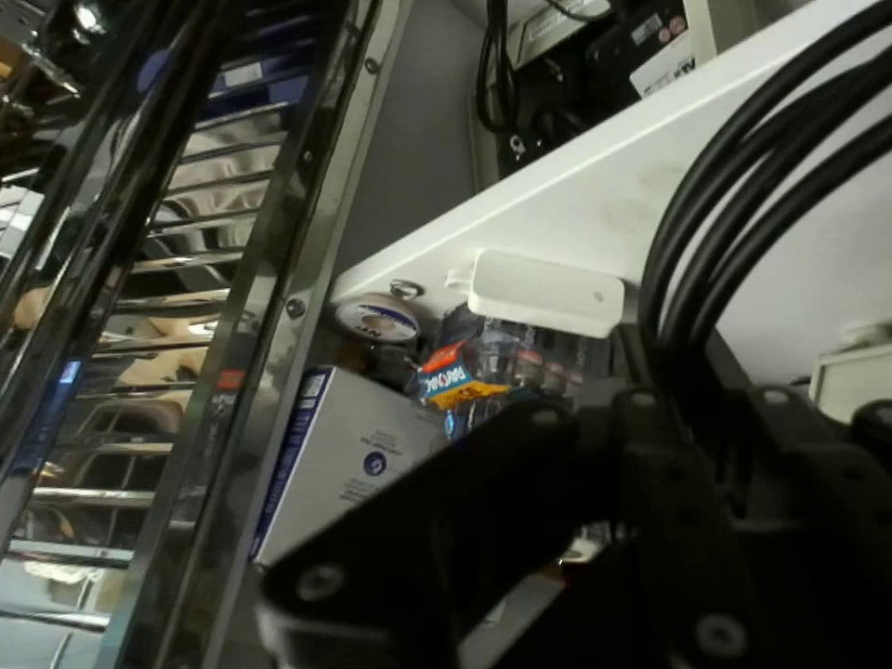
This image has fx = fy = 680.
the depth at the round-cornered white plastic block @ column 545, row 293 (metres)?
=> 0.308 m
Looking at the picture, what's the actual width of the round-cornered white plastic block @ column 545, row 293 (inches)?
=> 1.2 in
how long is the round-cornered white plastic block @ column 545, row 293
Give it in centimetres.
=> 8.2 cm
